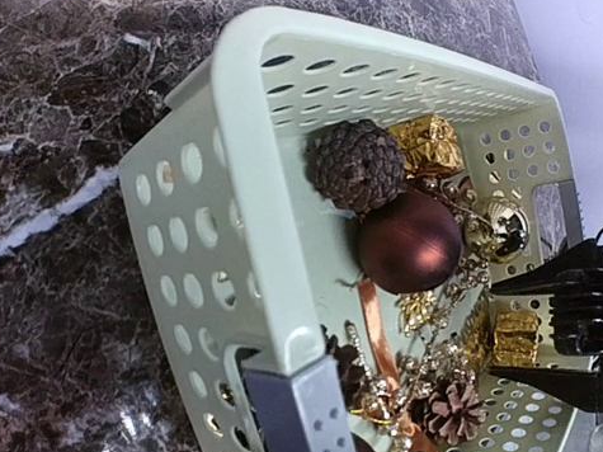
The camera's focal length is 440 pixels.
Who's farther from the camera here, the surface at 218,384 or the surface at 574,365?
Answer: The surface at 574,365.
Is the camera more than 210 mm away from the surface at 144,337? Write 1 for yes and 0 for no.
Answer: 0
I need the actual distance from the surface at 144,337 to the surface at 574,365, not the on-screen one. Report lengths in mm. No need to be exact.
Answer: 282 mm.
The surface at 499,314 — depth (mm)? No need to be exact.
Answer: 305 mm.
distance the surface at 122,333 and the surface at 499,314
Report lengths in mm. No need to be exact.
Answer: 275 mm.
